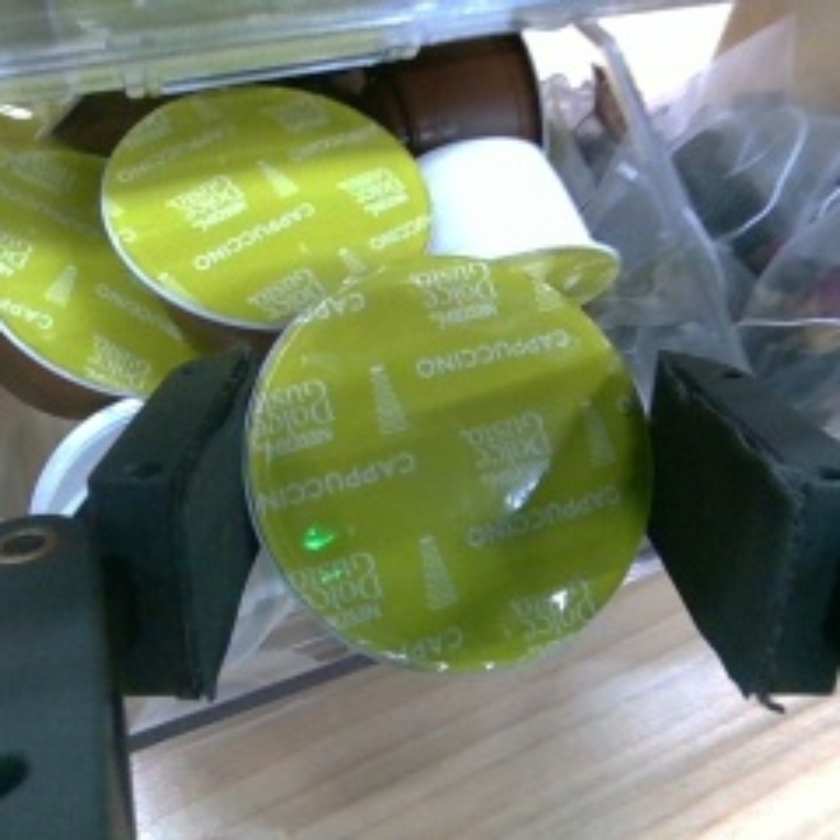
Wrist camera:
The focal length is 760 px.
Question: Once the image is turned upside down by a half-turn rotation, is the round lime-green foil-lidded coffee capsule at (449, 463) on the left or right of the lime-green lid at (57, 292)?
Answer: left

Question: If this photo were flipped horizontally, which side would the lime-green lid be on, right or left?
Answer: right

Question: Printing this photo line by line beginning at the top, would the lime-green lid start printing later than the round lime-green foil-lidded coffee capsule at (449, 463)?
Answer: no

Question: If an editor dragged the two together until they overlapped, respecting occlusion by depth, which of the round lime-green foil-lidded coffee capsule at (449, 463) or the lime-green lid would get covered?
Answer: the lime-green lid

